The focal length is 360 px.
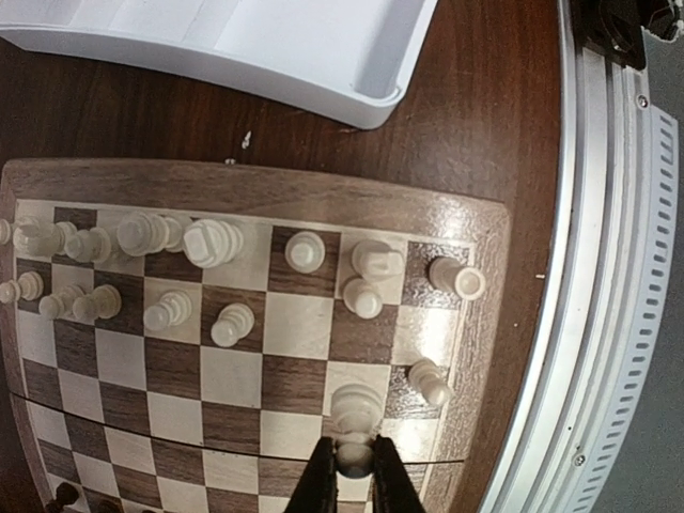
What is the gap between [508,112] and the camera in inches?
7.29

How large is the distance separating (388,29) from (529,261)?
0.156m

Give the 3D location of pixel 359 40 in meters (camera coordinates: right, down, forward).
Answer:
(0.004, -0.124, 0.170)

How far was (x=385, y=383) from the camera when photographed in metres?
0.168

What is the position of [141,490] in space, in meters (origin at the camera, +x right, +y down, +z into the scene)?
(-0.127, 0.135, 0.163)

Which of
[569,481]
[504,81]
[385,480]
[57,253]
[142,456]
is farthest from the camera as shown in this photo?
[569,481]

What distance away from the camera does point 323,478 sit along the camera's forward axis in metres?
0.071

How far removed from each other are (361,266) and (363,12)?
0.148 m

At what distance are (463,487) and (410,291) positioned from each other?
15.7 cm

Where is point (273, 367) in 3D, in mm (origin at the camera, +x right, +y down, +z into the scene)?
(-37, 47, 162)

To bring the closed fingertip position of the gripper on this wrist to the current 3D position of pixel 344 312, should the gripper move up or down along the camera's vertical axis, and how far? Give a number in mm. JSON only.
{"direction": "up", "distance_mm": 32}

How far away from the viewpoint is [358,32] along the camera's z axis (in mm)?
169

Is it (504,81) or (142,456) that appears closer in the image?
(142,456)

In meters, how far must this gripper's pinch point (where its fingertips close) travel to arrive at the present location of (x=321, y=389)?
0.074

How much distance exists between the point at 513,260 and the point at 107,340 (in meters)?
0.226

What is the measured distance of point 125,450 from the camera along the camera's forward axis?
0.159 m

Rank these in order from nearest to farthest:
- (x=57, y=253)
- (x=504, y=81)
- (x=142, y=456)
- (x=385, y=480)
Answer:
(x=385, y=480)
(x=57, y=253)
(x=142, y=456)
(x=504, y=81)

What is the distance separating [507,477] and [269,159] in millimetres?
261

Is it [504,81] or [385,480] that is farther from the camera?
[504,81]

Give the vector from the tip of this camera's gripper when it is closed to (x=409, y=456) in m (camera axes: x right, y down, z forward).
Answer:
(0.030, 0.049, 0.081)

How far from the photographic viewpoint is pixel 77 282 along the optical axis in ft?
0.486

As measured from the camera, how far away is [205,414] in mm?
161

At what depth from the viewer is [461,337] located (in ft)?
0.555

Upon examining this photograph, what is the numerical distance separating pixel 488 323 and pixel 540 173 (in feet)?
0.319

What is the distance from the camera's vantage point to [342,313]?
0.163m

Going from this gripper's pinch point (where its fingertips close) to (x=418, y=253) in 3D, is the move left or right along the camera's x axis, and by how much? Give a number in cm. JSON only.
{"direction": "right", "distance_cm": 2.9}
